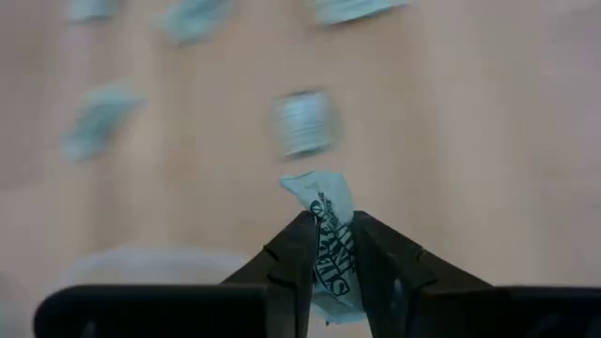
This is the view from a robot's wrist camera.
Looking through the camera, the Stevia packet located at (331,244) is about 9.9 cm away.
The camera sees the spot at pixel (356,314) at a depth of 9.8 cm.
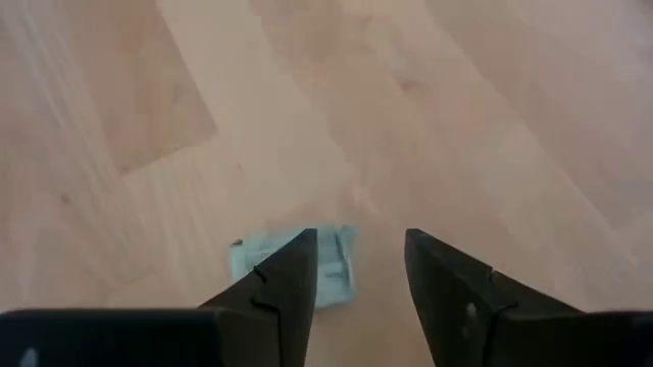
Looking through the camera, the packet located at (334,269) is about 14.5 cm away.
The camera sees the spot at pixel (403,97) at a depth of 17.8 cm.
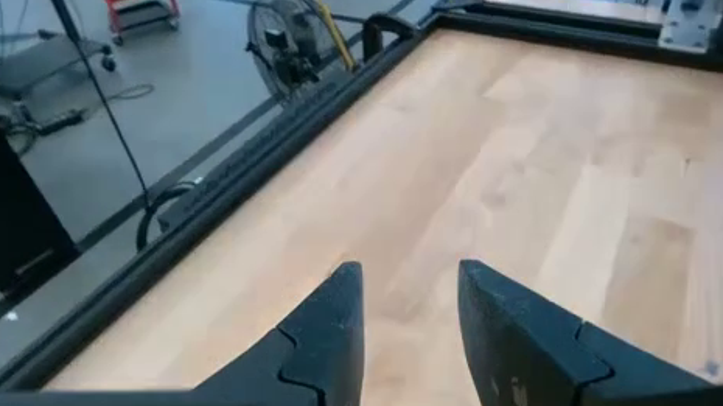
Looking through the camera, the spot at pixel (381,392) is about 31.3 cm away.
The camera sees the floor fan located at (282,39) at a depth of 175.6 cm.
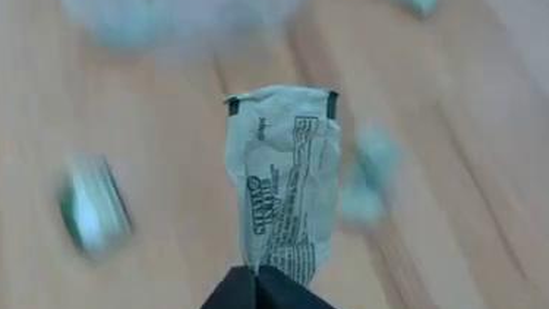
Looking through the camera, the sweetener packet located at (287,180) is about 11.6 cm away.
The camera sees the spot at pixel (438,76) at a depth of 30.3 cm.
